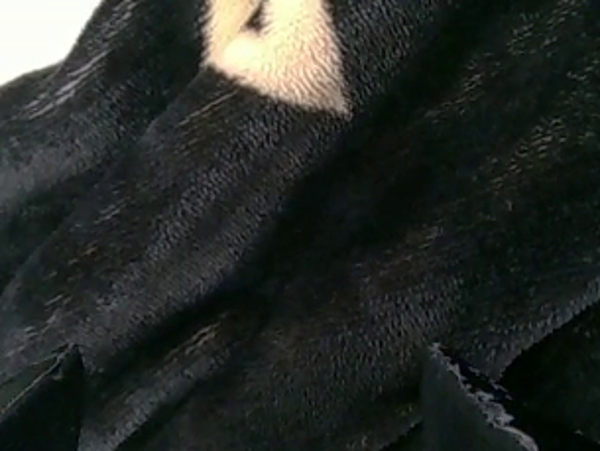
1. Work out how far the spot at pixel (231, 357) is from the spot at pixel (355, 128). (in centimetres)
Approximately 5.6 centimetres
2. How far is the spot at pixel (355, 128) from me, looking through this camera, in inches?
Approximately 6.2 inches
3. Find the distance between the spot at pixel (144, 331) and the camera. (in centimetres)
Approximately 17.4 centimetres
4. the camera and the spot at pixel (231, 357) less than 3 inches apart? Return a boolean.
False
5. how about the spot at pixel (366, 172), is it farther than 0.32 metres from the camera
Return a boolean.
False
